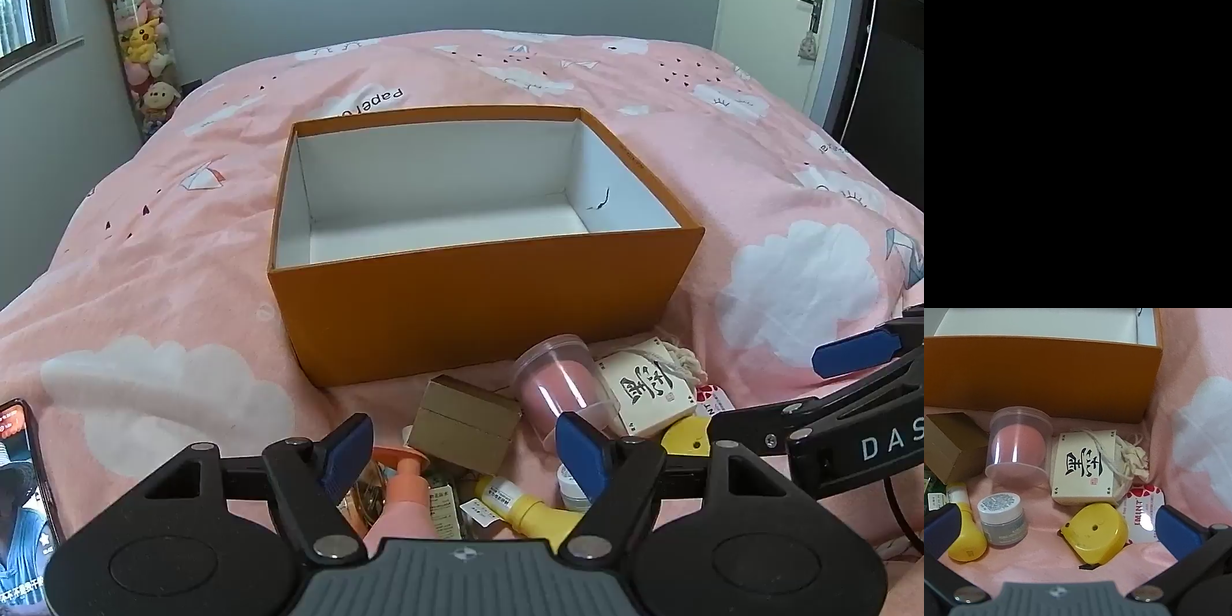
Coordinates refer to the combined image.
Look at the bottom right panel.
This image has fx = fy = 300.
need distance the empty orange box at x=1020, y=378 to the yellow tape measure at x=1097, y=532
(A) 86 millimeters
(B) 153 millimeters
(B) 153 millimeters
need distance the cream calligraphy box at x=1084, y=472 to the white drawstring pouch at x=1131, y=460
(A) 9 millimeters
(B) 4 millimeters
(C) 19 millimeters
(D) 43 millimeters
(D) 43 millimeters
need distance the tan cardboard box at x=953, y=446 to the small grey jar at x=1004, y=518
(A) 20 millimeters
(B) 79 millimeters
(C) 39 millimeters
(B) 79 millimeters
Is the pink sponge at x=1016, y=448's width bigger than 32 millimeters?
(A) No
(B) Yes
(B) Yes
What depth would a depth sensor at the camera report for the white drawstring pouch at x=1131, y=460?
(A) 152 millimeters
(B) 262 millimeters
(B) 262 millimeters
